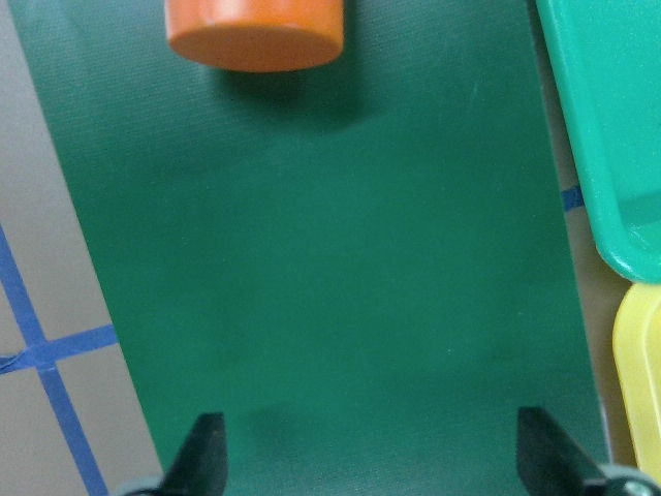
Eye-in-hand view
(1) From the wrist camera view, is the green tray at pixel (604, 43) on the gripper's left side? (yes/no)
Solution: no
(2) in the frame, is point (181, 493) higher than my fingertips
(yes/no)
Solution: no
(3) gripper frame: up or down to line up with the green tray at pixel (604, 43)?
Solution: up
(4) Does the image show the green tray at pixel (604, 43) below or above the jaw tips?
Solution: above
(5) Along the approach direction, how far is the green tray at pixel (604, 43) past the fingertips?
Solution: 6.2 centimetres
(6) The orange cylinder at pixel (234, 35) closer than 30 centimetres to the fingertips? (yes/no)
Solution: yes
